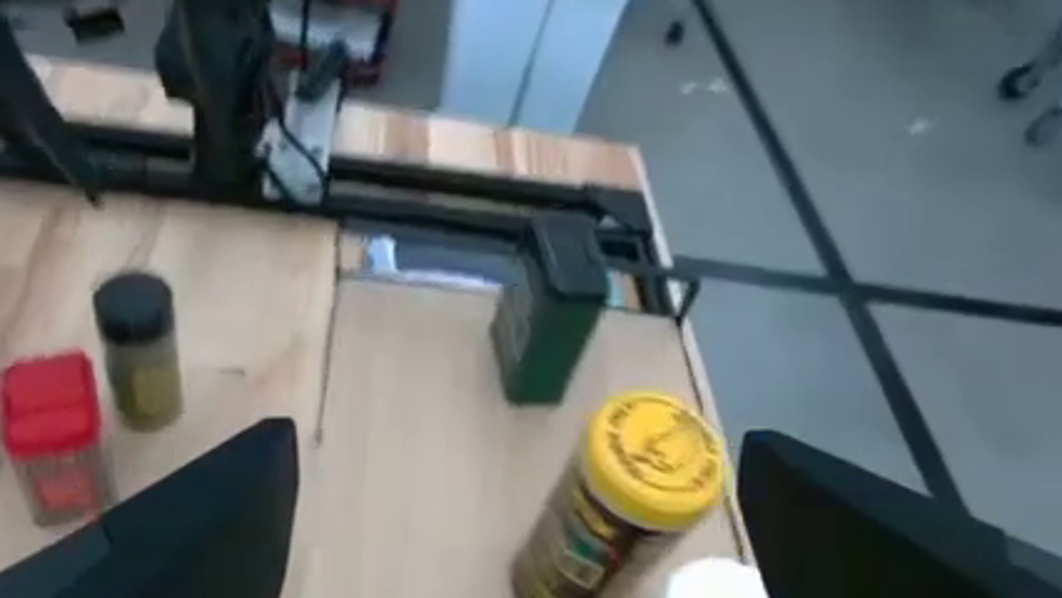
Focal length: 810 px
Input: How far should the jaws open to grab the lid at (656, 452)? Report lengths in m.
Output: approximately 0.046 metres
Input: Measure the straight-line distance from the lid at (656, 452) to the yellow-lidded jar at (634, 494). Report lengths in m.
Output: approximately 0.018 metres
